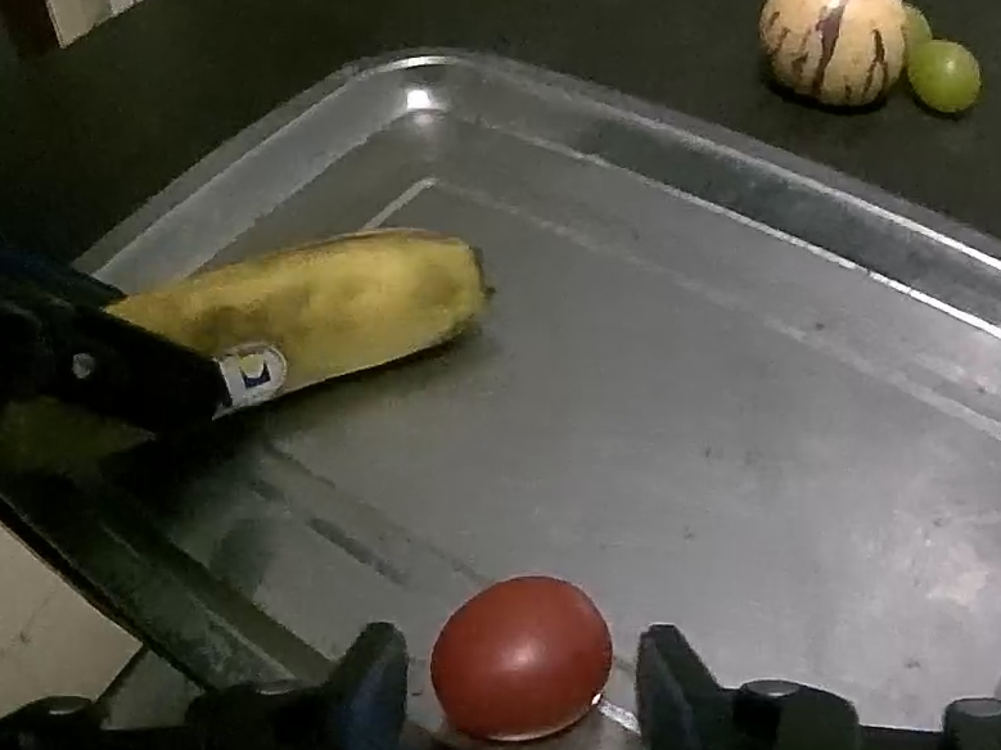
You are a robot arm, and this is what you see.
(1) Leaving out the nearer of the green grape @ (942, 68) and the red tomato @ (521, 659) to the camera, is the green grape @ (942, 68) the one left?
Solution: Yes.
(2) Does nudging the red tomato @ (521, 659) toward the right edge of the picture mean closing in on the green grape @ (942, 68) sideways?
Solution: Yes.
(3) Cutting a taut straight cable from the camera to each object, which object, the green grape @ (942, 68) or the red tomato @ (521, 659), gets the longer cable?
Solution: The green grape.
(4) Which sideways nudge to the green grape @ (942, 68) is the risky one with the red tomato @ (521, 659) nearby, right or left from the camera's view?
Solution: Left.
